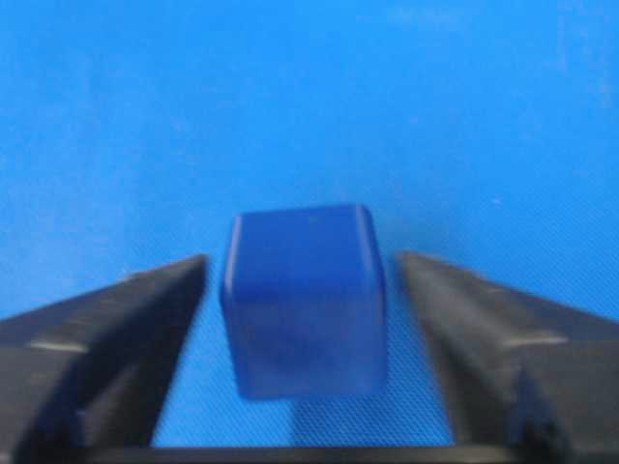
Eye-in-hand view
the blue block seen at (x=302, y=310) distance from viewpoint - 0.137 m
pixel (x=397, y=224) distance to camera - 0.211 m
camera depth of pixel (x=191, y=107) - 0.231 m
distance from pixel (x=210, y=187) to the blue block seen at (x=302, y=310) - 0.095 m
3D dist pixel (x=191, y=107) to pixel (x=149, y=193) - 0.037 m
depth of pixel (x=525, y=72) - 0.229 m
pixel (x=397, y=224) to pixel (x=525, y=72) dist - 0.077 m
